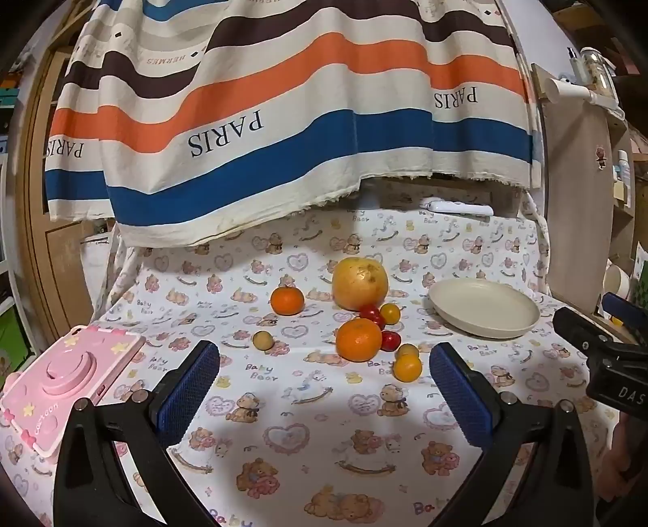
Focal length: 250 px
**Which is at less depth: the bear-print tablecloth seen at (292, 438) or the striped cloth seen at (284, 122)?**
the bear-print tablecloth

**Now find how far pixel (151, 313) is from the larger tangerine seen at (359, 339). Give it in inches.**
15.1 in

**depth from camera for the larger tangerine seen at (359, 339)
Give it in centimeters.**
24.8 cm

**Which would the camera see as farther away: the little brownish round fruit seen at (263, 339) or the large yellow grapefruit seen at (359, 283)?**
the large yellow grapefruit

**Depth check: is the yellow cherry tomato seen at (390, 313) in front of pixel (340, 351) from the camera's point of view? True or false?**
false

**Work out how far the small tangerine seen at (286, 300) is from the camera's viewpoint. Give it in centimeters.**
35.5 cm

